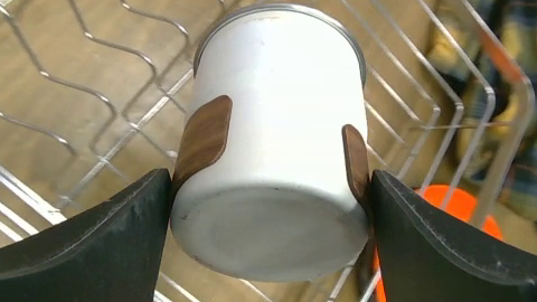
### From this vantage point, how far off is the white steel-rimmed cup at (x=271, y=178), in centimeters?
11.5

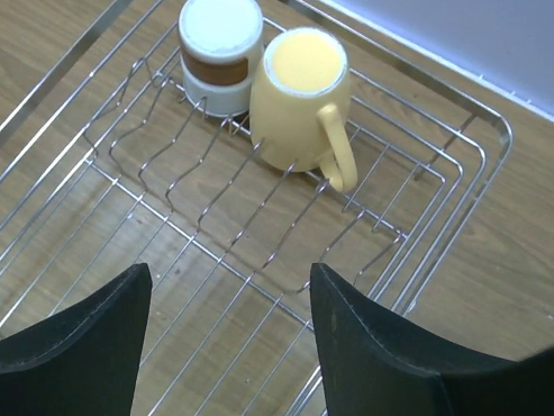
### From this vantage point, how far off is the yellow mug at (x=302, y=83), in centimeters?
29.5

